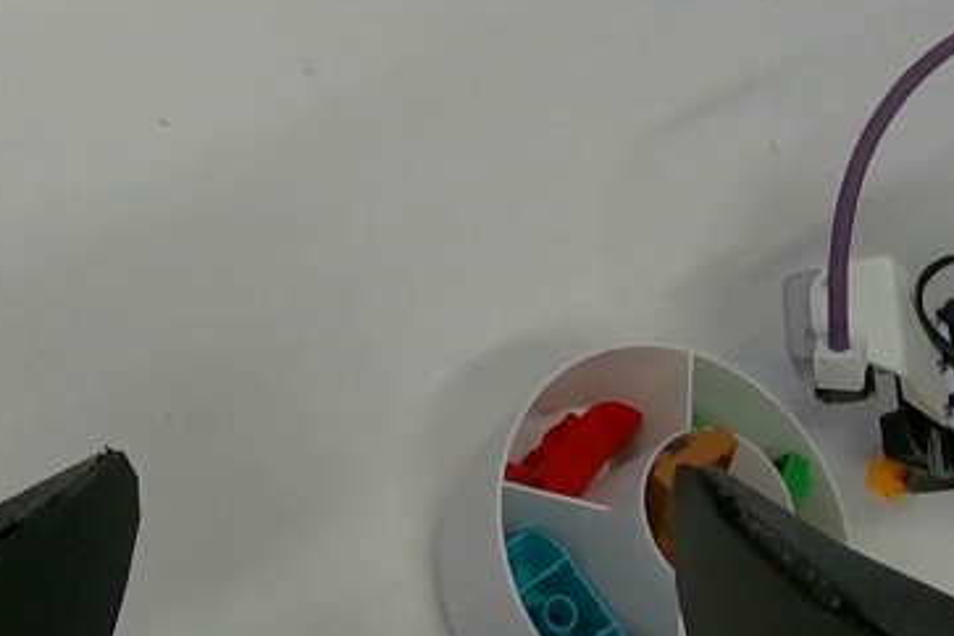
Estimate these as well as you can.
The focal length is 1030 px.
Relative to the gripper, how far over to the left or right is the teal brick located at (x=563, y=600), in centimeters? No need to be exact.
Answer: 5 centimeters right
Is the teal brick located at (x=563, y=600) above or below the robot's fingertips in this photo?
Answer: below
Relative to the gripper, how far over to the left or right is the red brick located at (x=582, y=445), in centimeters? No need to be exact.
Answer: 6 centimeters right
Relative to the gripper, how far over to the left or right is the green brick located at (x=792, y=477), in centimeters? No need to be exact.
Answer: 14 centimeters right
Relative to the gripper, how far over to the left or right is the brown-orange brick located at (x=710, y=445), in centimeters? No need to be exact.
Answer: 10 centimeters right
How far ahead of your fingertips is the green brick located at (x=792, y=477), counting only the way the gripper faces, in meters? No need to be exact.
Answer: 0.14 meters
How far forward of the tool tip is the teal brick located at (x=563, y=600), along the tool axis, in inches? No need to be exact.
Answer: 4 inches
